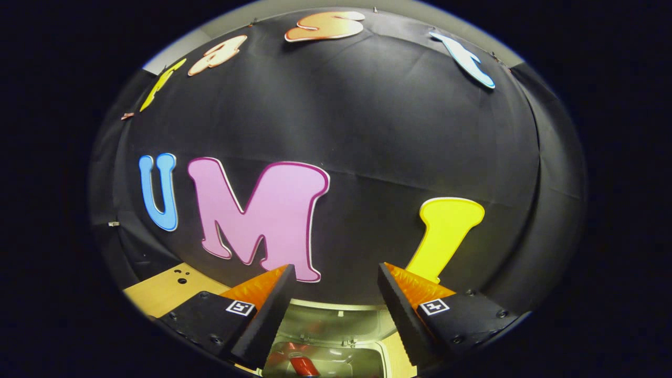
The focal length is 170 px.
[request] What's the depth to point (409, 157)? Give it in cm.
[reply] 24.8
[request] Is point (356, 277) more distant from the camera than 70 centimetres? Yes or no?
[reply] No
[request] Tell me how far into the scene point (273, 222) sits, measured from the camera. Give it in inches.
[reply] 12.1
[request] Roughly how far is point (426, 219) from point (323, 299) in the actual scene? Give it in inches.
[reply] 13.8
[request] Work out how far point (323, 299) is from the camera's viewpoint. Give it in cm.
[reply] 37.3
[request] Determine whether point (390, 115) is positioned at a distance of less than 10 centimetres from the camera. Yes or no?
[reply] No
